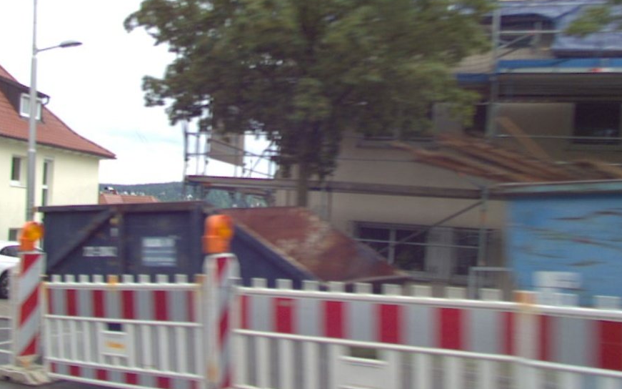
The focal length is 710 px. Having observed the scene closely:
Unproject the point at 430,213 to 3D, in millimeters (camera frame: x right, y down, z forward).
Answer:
(2512, 404, 15626)

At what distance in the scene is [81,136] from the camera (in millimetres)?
31916

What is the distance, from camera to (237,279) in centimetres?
544

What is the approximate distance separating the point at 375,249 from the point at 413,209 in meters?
8.01

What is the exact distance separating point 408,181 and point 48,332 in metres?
8.42

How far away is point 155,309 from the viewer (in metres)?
5.77

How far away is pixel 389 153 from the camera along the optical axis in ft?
52.1

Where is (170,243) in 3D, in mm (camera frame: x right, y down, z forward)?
(-1395, 468, 6906)

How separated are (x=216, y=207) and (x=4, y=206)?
21799mm

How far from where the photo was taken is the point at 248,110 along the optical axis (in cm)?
1079

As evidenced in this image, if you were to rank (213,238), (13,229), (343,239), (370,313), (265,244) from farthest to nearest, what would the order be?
1. (13,229)
2. (343,239)
3. (265,244)
4. (213,238)
5. (370,313)

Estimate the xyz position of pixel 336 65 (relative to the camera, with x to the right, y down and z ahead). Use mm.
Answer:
(286, -1479, 8616)

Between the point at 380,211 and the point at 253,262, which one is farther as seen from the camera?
the point at 380,211

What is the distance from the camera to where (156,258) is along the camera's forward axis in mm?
6410

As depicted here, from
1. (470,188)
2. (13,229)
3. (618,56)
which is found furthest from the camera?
(13,229)

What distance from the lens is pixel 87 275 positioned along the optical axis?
2016 cm

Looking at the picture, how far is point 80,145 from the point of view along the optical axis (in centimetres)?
3033

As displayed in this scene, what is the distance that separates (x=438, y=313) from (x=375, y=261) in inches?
134

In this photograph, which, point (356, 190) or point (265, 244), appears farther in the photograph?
point (356, 190)

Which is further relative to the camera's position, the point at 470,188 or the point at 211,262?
the point at 470,188

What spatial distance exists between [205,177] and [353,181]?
3279 mm

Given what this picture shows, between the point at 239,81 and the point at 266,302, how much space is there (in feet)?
17.6

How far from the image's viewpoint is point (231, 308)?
5.40 metres
